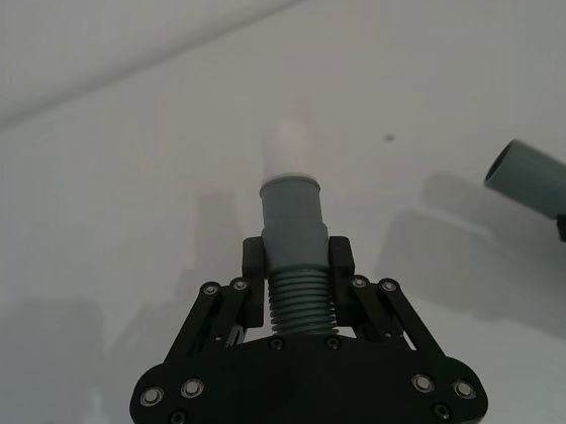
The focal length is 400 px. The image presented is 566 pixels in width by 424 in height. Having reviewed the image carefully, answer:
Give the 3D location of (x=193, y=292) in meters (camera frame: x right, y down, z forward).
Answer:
(-0.054, 0.049, 0.241)

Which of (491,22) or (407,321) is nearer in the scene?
(407,321)

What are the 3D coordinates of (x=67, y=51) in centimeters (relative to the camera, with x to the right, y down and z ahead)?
(-16.2, -12.1, 29.5)

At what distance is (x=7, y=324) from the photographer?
22.9 cm

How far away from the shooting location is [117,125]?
0.989ft

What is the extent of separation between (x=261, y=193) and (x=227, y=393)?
96 millimetres

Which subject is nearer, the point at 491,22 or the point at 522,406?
the point at 522,406

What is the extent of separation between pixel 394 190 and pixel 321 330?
0.145m

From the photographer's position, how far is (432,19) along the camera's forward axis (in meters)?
0.350

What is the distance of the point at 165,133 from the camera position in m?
0.300

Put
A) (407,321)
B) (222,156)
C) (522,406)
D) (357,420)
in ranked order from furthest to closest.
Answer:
1. (222,156)
2. (522,406)
3. (407,321)
4. (357,420)

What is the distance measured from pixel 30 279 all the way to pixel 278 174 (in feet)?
0.581

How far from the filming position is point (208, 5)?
0.328m

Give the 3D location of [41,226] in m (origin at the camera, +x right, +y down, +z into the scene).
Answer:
(-0.159, 0.010, 0.259)

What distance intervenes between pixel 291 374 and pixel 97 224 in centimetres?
20.6

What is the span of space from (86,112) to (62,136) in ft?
0.088

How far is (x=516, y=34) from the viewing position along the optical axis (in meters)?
0.336

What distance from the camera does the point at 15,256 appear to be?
24.9cm

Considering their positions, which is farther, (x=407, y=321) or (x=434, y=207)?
(x=434, y=207)

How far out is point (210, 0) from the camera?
1.071ft

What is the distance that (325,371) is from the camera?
102 mm

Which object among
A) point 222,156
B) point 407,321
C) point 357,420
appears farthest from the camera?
point 222,156

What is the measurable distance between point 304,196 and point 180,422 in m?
0.100
